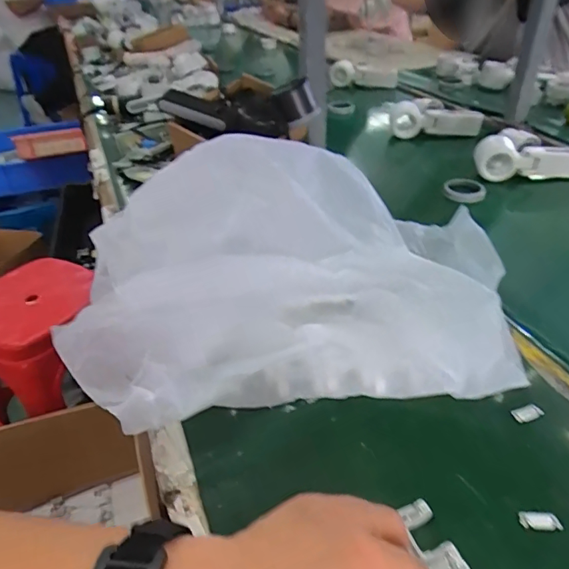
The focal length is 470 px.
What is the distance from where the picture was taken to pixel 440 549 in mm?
287

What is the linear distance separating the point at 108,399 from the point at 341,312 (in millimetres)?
211

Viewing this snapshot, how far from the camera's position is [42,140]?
5.791 feet

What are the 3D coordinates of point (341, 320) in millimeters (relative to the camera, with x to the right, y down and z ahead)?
(52, 32, 426)

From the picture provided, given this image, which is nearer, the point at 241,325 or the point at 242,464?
the point at 242,464

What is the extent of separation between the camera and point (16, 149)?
2003 mm

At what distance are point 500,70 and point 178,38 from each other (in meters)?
0.83

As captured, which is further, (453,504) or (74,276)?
(74,276)

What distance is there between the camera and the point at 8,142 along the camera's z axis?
2019mm

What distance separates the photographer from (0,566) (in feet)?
0.78

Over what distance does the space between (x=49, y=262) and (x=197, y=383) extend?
3.200 ft

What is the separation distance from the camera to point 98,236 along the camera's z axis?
0.47m

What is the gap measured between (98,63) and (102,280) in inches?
52.31

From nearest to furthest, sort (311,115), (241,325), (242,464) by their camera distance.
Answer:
(242,464) < (241,325) < (311,115)

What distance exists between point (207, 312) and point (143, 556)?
0.21 meters

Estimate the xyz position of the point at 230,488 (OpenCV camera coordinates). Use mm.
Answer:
(-38, 144, 330)

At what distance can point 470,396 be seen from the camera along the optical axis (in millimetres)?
365

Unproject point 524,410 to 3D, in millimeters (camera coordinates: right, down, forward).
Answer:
(190, 100, 372)

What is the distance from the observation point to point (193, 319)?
1.341 ft

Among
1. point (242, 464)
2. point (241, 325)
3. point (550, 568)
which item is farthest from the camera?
point (241, 325)

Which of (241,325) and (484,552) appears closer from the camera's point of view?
(484,552)

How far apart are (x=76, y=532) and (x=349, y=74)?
117.7 centimetres

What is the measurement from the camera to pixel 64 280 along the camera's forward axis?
1087mm
